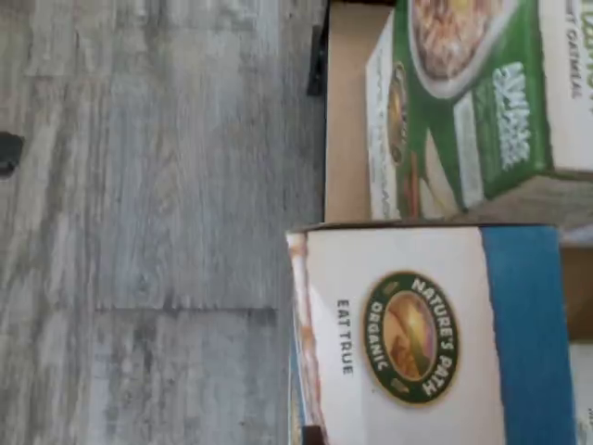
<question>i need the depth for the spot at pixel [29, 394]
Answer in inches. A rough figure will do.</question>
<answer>16</answer>
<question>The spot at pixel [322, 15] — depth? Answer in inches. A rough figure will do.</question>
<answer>14</answer>
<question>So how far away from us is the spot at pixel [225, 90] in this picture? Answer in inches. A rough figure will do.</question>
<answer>18</answer>
